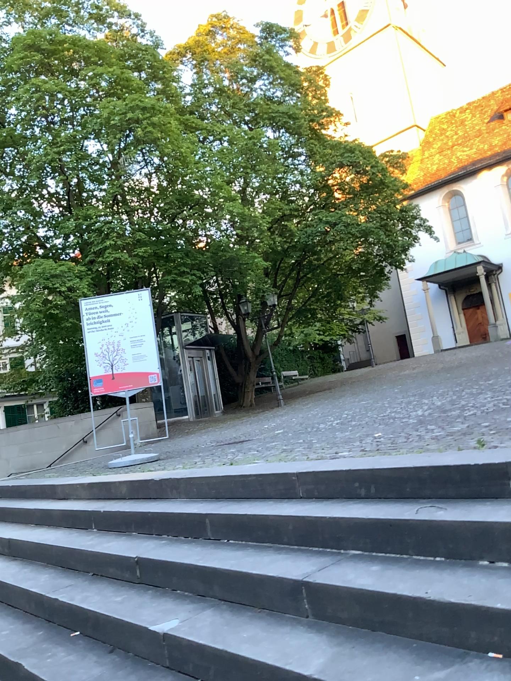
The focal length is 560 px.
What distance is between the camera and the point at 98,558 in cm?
345

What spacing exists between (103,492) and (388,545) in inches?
108

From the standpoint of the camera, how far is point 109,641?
106 inches

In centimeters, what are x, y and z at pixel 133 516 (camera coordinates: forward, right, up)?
(381, -82, -124)

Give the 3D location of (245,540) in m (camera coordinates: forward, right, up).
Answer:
(2.87, -0.05, -1.05)

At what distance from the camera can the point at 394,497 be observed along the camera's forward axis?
2.53m

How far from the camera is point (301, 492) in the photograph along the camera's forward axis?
3.01 meters

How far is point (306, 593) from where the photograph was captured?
2178 mm

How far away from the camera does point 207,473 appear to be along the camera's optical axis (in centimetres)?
376

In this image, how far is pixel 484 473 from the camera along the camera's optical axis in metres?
2.32

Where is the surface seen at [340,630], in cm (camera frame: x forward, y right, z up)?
(197, 30, -104)

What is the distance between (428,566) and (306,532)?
2.30 ft

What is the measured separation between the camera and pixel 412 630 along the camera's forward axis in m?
1.83

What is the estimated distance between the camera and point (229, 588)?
2.51m

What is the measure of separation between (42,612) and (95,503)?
1.14 metres
